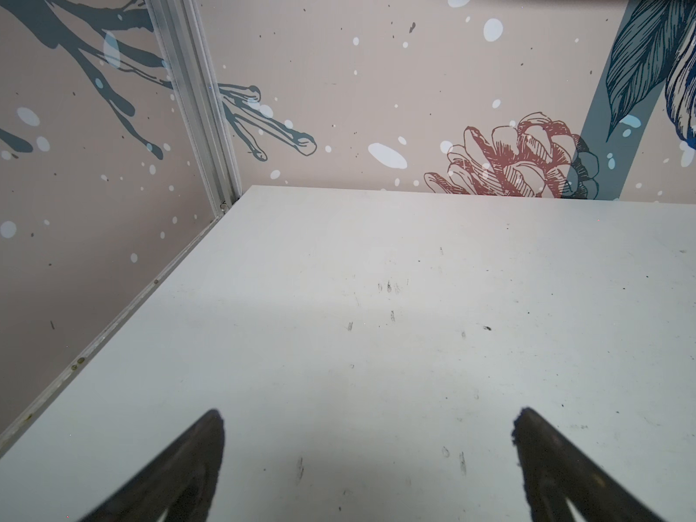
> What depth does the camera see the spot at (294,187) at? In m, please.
0.503 metres
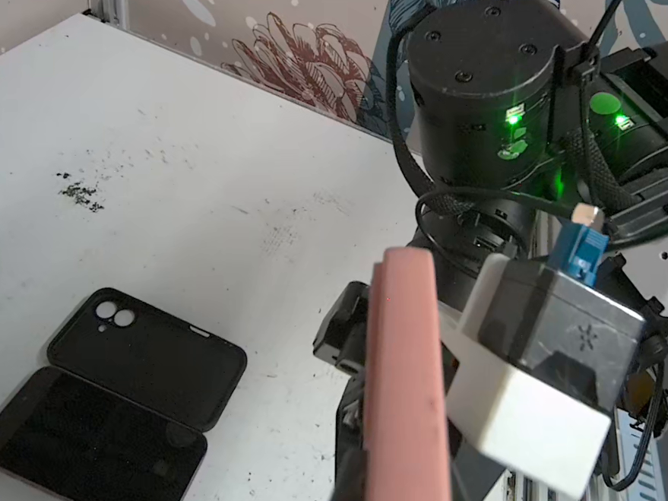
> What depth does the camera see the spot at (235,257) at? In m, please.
0.566 metres
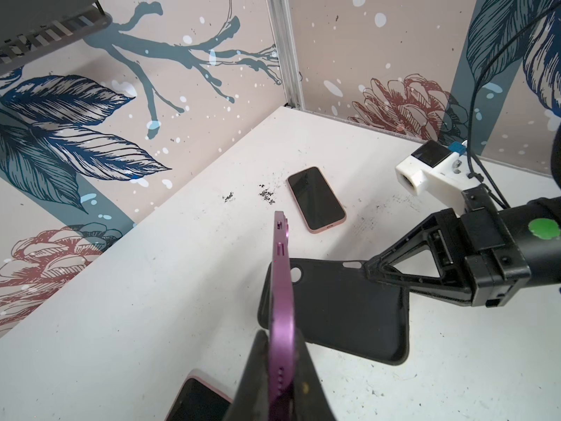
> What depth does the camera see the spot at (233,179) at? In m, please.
0.573 metres
